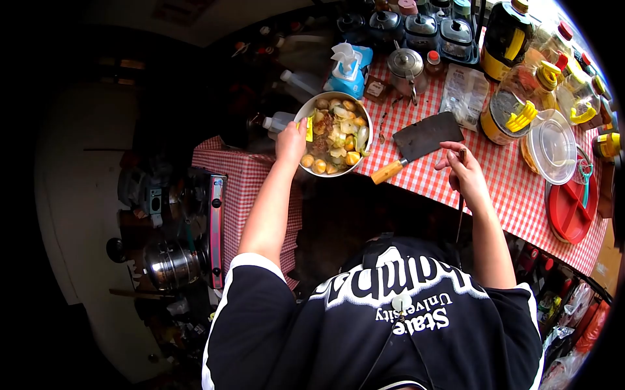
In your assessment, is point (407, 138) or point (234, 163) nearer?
point (407, 138)

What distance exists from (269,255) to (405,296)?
0.749ft

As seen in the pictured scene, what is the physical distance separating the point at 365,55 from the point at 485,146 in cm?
39.0

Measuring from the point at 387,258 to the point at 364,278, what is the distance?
0.407ft

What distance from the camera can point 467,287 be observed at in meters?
0.193

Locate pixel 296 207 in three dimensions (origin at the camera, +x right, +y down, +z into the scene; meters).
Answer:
(-0.171, 0.047, 1.301)

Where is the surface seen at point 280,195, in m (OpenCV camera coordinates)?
(-0.079, -0.011, 0.375)

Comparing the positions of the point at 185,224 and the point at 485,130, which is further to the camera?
the point at 185,224

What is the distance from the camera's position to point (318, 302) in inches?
8.93

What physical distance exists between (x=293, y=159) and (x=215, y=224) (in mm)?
755

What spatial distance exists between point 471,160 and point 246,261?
403mm

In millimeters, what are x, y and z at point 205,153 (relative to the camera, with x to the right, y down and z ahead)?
(-720, -288, 1056)

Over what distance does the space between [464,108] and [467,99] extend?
29mm

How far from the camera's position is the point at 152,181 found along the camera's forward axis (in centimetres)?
239.5

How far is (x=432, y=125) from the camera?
41.4 centimetres

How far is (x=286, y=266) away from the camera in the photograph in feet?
4.413

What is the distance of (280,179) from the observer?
38.4cm

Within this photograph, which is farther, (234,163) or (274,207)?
(234,163)

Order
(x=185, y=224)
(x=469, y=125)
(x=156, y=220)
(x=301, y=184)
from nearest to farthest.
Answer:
(x=469, y=125) < (x=185, y=224) < (x=301, y=184) < (x=156, y=220)

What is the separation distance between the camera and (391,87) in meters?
0.453

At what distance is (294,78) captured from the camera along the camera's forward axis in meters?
0.612

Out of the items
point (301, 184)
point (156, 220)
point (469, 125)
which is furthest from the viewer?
point (156, 220)

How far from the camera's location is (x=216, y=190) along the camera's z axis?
2.996ft
